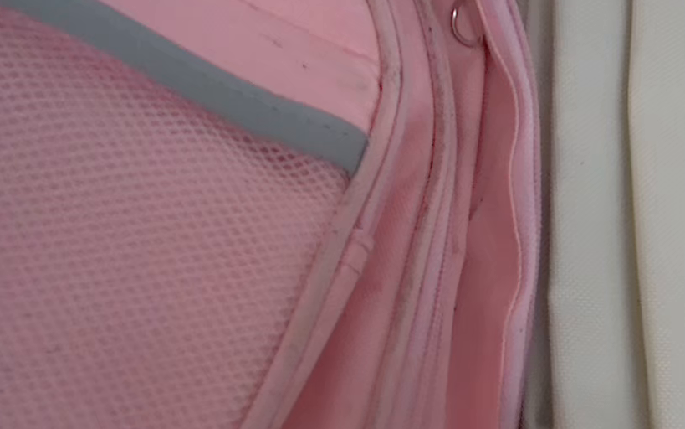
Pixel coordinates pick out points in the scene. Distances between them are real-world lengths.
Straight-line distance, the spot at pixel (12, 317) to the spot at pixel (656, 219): 15 cm.
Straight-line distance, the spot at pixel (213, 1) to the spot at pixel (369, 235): 5 cm.
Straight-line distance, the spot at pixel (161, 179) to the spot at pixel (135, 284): 2 cm.
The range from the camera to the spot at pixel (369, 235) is 12 cm.
